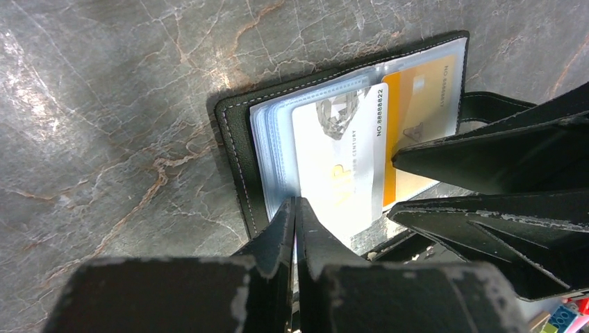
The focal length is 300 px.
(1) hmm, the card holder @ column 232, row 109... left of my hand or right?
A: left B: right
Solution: A: left
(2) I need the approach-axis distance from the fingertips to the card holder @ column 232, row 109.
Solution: 0.014 metres.
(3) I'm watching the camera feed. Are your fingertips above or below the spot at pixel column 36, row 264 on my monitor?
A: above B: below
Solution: A: above
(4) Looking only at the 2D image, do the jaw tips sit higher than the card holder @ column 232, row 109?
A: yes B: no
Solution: B: no
